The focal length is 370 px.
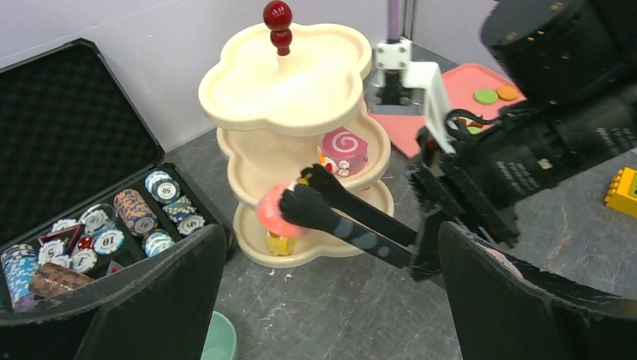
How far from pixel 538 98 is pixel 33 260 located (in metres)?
0.617

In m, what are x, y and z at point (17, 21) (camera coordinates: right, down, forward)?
(-0.409, -0.216, 0.522)

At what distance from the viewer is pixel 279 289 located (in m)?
0.513

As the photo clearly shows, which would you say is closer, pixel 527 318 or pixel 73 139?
pixel 527 318

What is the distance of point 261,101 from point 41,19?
38.1cm

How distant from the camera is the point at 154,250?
0.518m

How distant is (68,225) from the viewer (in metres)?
0.553

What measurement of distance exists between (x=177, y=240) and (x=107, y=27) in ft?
1.145

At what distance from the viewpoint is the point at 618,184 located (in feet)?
1.739

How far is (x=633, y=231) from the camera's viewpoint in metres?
0.510

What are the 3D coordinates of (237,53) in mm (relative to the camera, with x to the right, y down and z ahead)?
(-96, -151, 448)

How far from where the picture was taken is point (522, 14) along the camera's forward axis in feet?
0.615

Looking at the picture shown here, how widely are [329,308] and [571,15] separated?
16.38 inches

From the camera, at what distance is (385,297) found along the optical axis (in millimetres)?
488

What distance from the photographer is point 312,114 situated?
1.241 ft

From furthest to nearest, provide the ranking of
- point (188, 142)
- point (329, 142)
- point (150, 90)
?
point (188, 142) → point (150, 90) → point (329, 142)

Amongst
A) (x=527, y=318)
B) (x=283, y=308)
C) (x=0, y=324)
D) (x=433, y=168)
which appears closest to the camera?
(x=0, y=324)

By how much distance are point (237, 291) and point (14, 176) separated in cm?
36.1

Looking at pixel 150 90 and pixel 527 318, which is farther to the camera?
pixel 150 90

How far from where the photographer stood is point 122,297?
80mm

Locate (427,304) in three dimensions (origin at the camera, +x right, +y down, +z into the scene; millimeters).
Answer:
(142, 163, 475)

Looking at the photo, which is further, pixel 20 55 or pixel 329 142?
pixel 20 55

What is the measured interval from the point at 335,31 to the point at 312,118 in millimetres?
151
